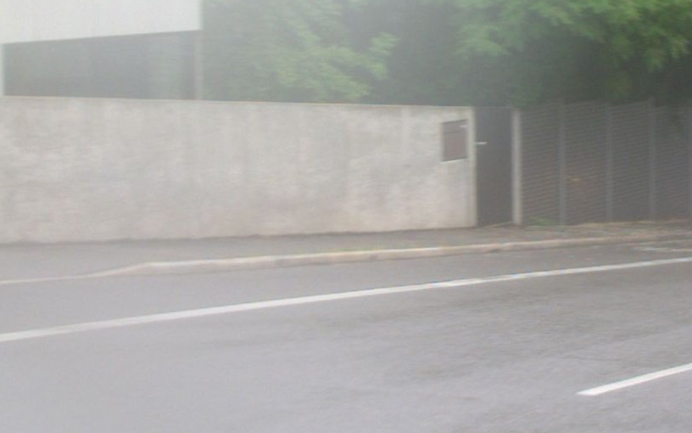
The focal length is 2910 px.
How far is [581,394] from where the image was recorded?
16583mm

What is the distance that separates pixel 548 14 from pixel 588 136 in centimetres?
292

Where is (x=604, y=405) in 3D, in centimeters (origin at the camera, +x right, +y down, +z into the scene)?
(143, 104, 1601)

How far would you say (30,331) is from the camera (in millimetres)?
19457

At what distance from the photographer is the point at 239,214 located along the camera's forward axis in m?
29.8

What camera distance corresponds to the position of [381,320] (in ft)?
70.2

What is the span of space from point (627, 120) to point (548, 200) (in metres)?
3.24

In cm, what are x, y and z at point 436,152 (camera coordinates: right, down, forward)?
(106, -75, 3420)

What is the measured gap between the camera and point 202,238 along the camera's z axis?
29.1 meters

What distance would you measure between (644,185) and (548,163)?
3.69 metres

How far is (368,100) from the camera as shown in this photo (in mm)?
36069

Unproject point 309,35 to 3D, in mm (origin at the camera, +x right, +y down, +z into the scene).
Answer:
(-441, -2231, 35993)

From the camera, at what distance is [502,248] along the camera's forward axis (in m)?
31.9

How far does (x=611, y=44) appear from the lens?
40348 mm

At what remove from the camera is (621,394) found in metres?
16.7
